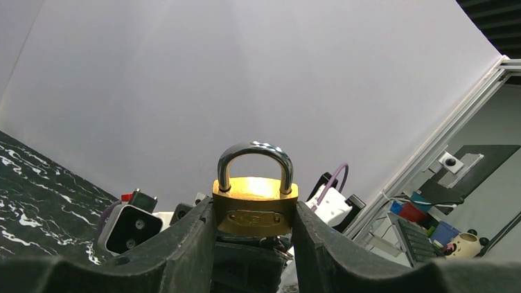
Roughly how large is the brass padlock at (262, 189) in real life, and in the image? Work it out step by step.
True span ~ 3.7 cm
Edge pixels: (213, 189), (297, 189)
Span in the image = 297 - 213 = 84 px
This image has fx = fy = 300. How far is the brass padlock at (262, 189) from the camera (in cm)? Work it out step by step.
Depth = focal length * true span / span in the image = 300 * 3.7 / 84 = 13.2 cm
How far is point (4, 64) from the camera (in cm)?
72.6
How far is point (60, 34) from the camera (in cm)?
73.6
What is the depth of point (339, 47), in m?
0.75
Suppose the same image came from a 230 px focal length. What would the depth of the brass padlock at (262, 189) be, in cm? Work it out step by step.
Depth = focal length * true span / span in the image = 230 * 3.7 / 84 = 10.1 cm
